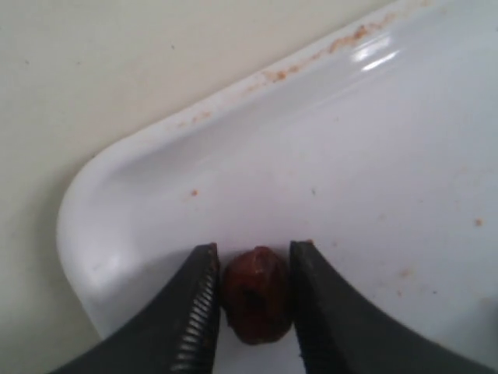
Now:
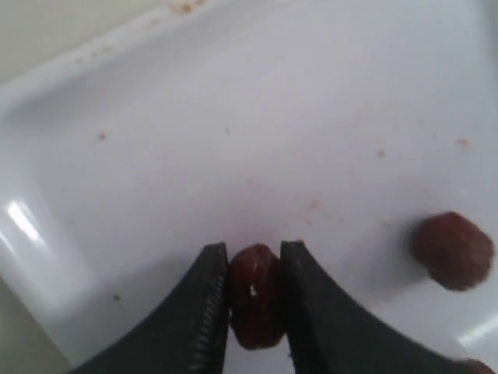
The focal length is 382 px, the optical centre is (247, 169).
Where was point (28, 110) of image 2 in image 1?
[134, 167]
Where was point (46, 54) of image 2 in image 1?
[151, 116]
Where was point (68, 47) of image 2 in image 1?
[171, 110]
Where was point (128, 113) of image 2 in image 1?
[219, 169]
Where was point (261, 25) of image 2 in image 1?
[350, 88]
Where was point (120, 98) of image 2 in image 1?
[212, 156]
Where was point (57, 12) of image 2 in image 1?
[163, 80]
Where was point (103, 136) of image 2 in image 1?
[194, 194]
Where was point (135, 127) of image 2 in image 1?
[224, 183]
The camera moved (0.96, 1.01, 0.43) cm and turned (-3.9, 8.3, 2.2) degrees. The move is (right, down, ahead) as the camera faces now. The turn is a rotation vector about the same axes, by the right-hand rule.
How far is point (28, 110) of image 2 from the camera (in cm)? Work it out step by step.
Match in image 1: (134, 167)
Lens distortion: small
Without the rotation = (134, 167) rotated by (3.9, -8.3, -2.2) degrees = (70, 146)
Disparity in x = 70 - 28 = 42 px
Pixels from centre = 70 - 247 = -177 px
Depth = (focal length * move right - pixels from centre * move ahead) / disparity = (382 * 0.96 - (-177) * 0.43) / 42 = (366.72 - (-76.11)) / 42 = 442.83 / 42 = 10.5 cm
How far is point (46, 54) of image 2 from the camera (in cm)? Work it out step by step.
Match in image 1: (151, 116)
Lens distortion: small
Without the rotation = (151, 116) rotated by (3.9, -8.3, -2.2) degrees = (85, 91)
Disparity in x = 85 - 46 = 39 px
Pixels from centre = 85 - 247 = -162 px
Depth = (focal length * move right - pixels from centre * move ahead) / disparity = (382 * 0.96 - (-162) * 0.43) / 39 = (366.72 - (-69.66)) / 39 = 436.38 / 39 = 11.2 cm
